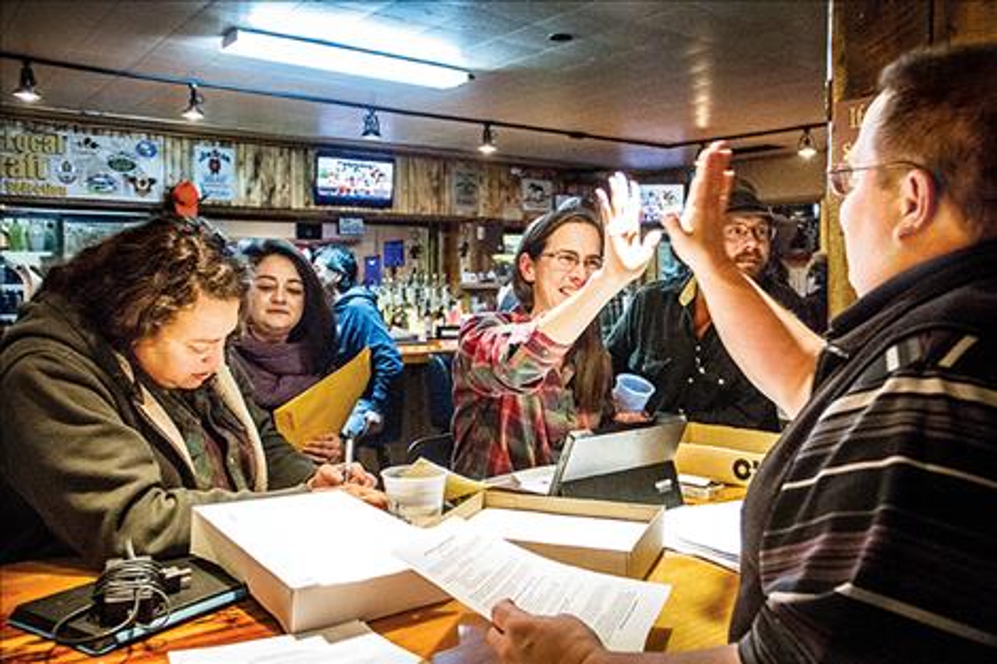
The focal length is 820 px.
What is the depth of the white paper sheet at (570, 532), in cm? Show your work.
Edges: (469, 519), (642, 536)
True size ≈ 27.9 cm
Apparent size = √((642 - 469)² + (536 - 519)²) = 174 px
Distance = focal length · true size / apparent size = 820 · 27.9 / 174 = 131.5 cm
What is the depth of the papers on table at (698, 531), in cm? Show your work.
Edges: (663, 535), (740, 535)
True size ≈ 13.7 cm
Apparent size = 740 - 663 = 77 px
Distance = focal length · true size / apparent size = 820 · 13.7 / 77 = 145.9 cm
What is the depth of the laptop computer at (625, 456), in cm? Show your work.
Edges: (550, 486), (679, 485)
True size ≈ 24.2 cm
Apparent size = √((679 - 550)² + (486 - 485)²) = 129 px
Distance = focal length · true size / apparent size = 820 · 24.2 / 129 = 153.8 cm
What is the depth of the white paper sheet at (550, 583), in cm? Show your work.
Edges: (402, 545), (652, 628)
True size ≈ 35.6 cm
Apparent size = √((652 - 402)² + (628 - 545)²) = 263 px
Distance = focal length · true size / apparent size = 820 · 35.6 / 263 = 111.0 cm
